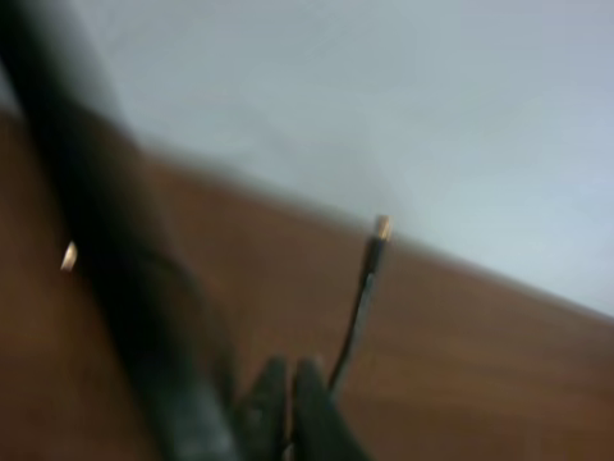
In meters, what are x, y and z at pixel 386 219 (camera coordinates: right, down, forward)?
(0.071, -0.010, 0.375)

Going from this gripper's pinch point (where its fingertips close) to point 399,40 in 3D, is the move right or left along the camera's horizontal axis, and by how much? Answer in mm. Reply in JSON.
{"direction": "right", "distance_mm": 55}

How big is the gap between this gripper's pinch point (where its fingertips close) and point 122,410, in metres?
0.16

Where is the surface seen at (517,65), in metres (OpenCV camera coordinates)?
(0.126, -0.098, 0.250)

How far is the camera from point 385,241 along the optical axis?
0.40m

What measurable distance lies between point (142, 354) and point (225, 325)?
0.180 ft

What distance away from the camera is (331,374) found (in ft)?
0.97

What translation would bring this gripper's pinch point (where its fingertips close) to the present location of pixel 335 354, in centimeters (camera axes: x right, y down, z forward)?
(2.4, 5.7, 21.0)

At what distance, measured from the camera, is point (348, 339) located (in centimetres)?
31.8

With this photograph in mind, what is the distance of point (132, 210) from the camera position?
273 millimetres

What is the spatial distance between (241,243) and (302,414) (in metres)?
0.25

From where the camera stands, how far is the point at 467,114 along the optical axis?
0.28m

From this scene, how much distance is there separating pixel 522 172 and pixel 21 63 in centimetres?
35.1

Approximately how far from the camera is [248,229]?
318 millimetres

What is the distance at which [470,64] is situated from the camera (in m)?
0.25

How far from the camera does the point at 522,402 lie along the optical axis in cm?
39.2

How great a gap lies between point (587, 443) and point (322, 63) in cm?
44.7

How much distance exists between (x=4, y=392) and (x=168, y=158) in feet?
0.57

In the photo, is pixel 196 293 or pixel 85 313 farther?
pixel 196 293

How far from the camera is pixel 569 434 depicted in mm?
408

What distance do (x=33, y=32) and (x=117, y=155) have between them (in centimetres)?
8.7

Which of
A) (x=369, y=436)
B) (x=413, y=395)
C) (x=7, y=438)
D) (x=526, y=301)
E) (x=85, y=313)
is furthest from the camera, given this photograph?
(x=526, y=301)

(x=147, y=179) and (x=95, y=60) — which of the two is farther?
(x=147, y=179)

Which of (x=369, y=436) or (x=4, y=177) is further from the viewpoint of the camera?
(x=369, y=436)

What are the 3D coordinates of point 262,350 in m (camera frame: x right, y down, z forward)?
(-0.029, 0.079, 0.275)

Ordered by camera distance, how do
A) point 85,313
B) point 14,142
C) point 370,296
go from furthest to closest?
point 370,296
point 14,142
point 85,313

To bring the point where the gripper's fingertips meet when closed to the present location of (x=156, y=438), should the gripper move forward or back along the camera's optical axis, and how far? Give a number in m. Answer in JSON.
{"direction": "forward", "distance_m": 0.120}
